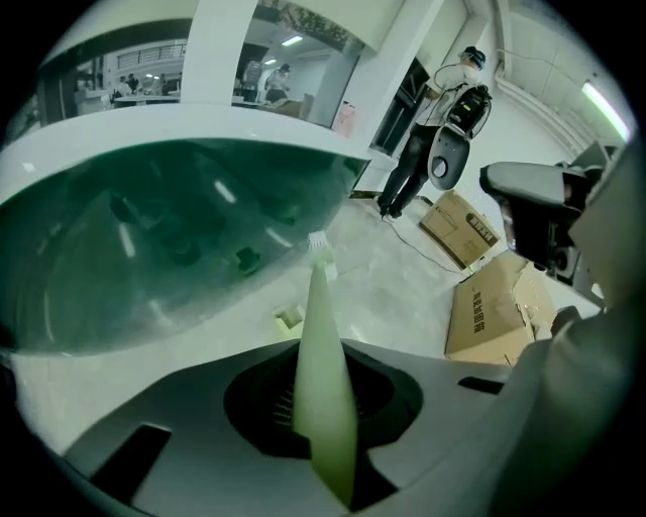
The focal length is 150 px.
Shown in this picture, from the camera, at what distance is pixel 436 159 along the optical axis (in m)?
0.826

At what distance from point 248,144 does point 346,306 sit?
65.4 centimetres

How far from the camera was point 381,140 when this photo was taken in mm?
1394

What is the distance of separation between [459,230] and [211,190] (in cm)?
189.5

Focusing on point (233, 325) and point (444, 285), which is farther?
point (444, 285)

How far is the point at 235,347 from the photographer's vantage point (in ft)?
1.393

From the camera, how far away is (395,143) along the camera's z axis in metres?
1.366

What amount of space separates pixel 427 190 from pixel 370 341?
2879 millimetres

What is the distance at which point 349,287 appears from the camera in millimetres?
729

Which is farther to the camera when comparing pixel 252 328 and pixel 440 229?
pixel 440 229

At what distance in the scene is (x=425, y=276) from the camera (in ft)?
3.352

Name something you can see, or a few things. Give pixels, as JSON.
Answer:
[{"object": "handle", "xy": [320, 334]}]

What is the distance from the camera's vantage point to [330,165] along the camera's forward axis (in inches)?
9.59

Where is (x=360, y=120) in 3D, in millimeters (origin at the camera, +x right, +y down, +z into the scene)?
(254, -934, 796)

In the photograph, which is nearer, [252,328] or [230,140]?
[230,140]

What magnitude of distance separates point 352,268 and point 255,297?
1.650 ft

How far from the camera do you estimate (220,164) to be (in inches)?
4.75

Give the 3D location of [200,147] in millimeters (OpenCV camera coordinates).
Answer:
(-107, -98, 93)
